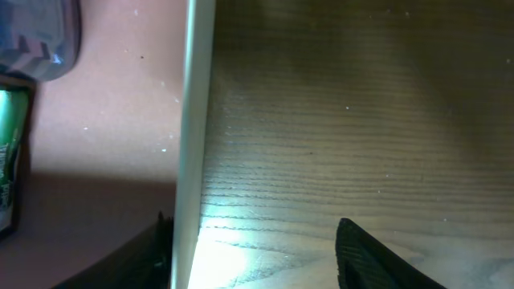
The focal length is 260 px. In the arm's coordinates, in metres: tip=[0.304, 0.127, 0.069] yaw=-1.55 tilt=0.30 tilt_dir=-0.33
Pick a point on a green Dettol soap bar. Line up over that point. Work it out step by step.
Green Dettol soap bar: pixel (13, 96)
Spot straight below the gripper: (242, 177)
Offset right in the image ~ -0.129 m
Offset up in the image ~ 0.053 m
Image right, in the arm's axes = (cos(yaw), sin(yaw)) = (cos(-1.55), sin(-1.55)) = (0.021, -1.000)
Image up, in the arm's axes = (-sin(yaw), cos(yaw)) = (1.000, 0.021)
Move = offset right * image right + offset up * image up = -0.129 * (0.021, -1.000) + 0.053 * (1.000, 0.021) = (0.050, 0.130) m
Goal = tip + move = (0.304, 0.127) + (0.050, 0.130) = (0.354, 0.257) m
Distance to move = sqrt(0.050**2 + 0.130**2) = 0.139 m
Lined up before the move (within 0.02 m)? 0.139 >= 0.02, so no
